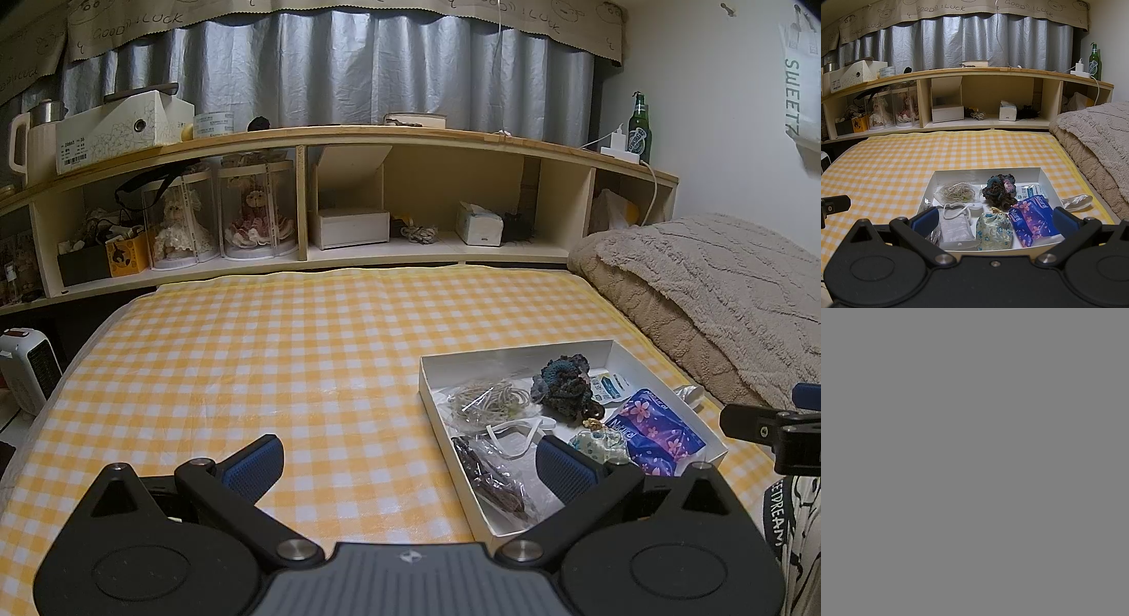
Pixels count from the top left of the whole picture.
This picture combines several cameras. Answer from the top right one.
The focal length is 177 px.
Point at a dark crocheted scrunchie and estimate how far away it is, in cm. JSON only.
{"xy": [999, 191], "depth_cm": 41.1}
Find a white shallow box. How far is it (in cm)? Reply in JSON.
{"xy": [1047, 181], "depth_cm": 45.8}
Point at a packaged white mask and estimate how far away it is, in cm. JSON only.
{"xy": [957, 227], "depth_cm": 33.9}
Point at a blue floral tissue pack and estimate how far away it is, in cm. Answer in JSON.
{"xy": [1032, 219], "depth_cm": 33.6}
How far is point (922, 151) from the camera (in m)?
0.658
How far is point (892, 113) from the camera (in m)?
0.866
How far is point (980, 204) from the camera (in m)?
0.424
